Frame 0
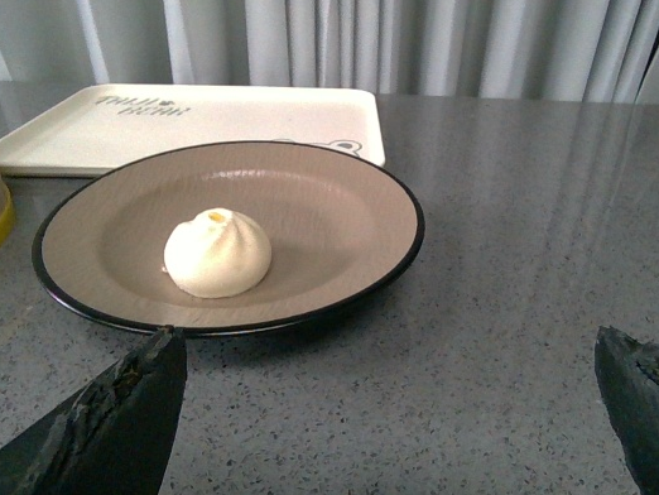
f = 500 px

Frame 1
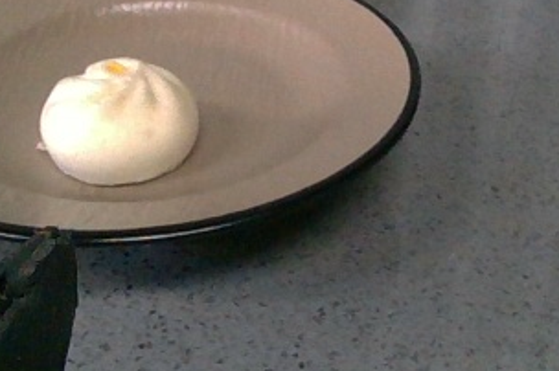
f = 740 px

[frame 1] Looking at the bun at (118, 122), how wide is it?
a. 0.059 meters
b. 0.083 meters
a
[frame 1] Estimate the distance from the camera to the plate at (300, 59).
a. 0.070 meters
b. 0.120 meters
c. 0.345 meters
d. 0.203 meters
c
